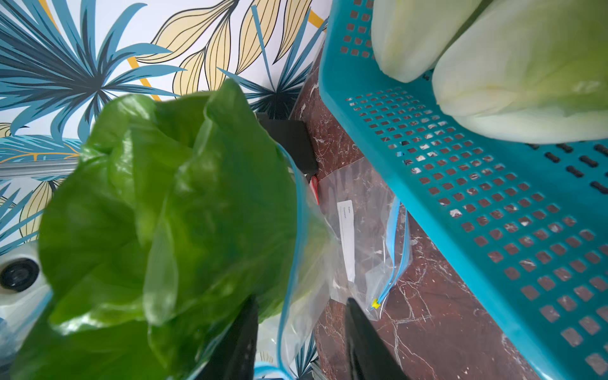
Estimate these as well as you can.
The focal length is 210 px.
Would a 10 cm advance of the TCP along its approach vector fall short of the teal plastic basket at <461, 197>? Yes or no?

no

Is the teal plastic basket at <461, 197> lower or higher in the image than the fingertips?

higher

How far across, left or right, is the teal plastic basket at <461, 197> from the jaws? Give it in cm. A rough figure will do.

12 cm to the right

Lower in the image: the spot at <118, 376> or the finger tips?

the spot at <118, 376>

